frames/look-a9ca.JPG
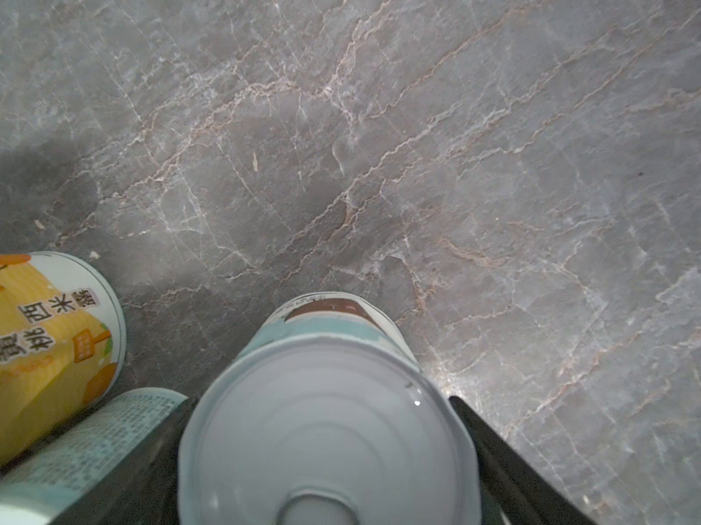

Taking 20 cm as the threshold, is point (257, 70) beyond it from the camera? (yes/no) no
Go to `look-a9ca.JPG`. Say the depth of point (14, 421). I'd say 8.5 cm.
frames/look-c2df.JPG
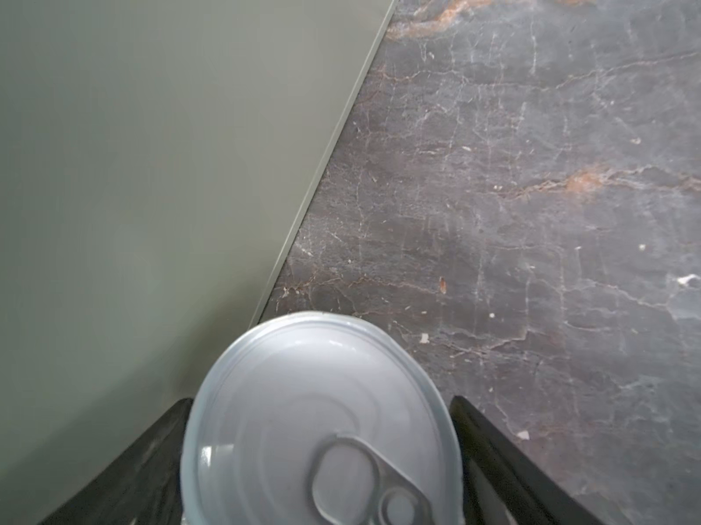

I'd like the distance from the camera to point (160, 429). Around 7.6 cm.
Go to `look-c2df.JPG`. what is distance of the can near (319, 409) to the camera I'd say 8.3 cm.
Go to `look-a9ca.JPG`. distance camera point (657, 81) 13.5 cm from the camera.
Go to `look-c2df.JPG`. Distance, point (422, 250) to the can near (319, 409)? Approximately 9.1 cm.
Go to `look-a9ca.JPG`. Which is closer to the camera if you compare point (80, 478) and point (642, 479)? Point (80, 478).
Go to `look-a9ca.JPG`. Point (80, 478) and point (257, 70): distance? 15.1 cm or so.
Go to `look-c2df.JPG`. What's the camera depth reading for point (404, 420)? About 8.5 cm.
